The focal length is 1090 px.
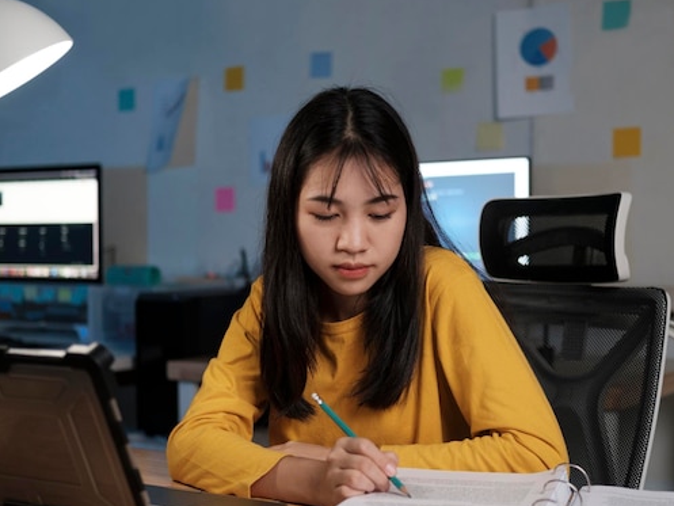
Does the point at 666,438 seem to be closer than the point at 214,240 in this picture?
Yes

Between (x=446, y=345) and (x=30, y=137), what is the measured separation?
2855 millimetres

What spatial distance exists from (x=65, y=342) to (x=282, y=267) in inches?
80.9

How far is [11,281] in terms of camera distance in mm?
3609

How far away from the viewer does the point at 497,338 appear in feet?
4.29

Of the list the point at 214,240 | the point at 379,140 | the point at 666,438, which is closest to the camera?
the point at 379,140

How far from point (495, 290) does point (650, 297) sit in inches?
8.8

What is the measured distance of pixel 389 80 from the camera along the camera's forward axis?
10.0 ft

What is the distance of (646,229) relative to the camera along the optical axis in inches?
107

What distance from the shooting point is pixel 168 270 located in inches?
137

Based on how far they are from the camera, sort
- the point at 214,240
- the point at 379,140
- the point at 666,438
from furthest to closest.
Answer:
the point at 214,240 > the point at 666,438 > the point at 379,140

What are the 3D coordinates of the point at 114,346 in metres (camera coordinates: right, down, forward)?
(-0.66, 0.28, 3.24)

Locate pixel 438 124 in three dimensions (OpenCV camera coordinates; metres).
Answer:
(0.28, -0.35, 2.97)

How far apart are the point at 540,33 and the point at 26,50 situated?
6.46ft

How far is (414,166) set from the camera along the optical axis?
1382 mm

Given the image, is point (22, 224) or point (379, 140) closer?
point (379, 140)

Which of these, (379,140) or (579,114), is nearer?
(379,140)

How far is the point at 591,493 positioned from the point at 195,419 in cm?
52

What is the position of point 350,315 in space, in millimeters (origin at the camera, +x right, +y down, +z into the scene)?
(18, 81, 1428)

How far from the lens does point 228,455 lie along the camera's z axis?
1.22 meters

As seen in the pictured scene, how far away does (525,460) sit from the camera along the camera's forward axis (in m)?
1.19

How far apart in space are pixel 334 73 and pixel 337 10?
0.60ft

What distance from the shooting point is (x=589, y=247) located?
1600 millimetres
